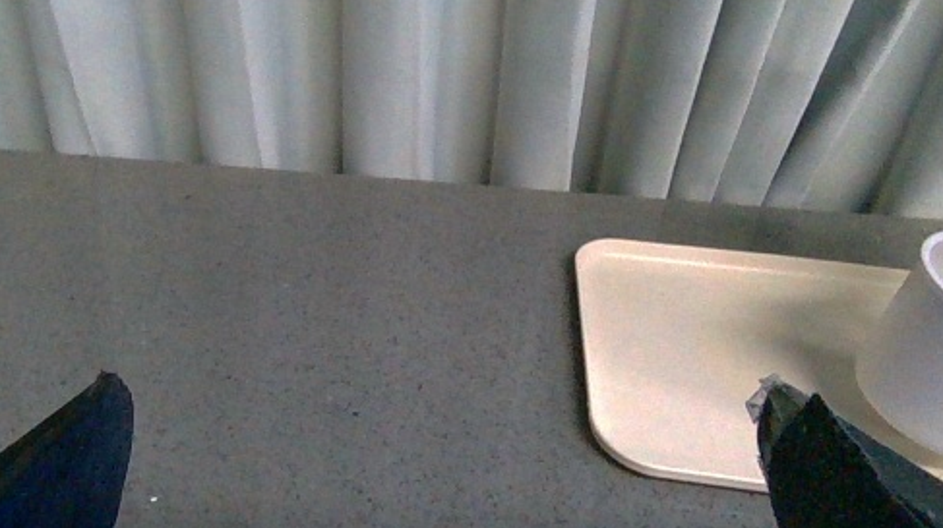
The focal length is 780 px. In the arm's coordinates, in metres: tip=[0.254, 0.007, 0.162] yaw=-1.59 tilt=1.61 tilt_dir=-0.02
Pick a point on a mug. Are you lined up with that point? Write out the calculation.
Mug: pixel (922, 364)
Going straight down, the gripper lands: below the picture
Offset right in the picture ≈ 0.253 m
Offset up in the picture ≈ 0.207 m
Picture right, in the arm's axes = (cos(yaw), sin(yaw)) = (cos(-1.59), sin(-1.59)) = (-0.019, -1.000)
Picture up, in the arm's axes = (-sin(yaw), cos(yaw)) = (1.000, -0.019)
Move = offset right × picture right + offset up × picture up = 0.253 × (-0.019, -1.000) + 0.207 × (1.000, -0.019) = (0.202, -0.257) m
Goal = tip + move = (0.254, 0.007) + (0.202, -0.257) = (0.456, -0.250) m
Distance to move = √(0.202² + (-0.257)²) = 0.327 m
Lined up (within 0.02 m)? 0.327 ≥ 0.02, so no
